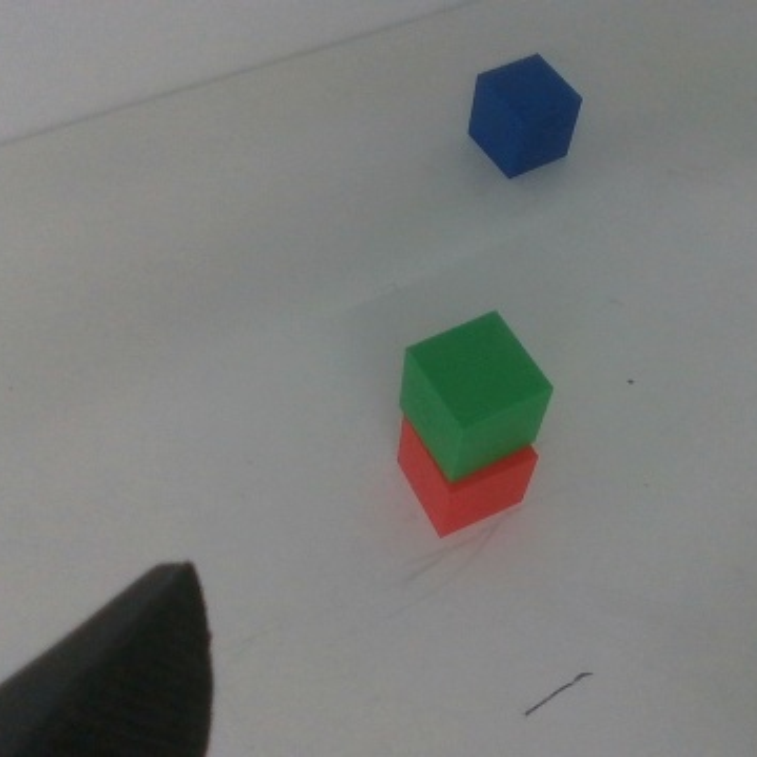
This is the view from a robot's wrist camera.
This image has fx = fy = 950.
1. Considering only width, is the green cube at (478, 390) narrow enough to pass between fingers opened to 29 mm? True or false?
False.
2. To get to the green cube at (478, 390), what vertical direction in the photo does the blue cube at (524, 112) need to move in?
down
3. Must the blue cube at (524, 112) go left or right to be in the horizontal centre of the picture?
left
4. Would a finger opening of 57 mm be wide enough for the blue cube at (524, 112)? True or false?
False.
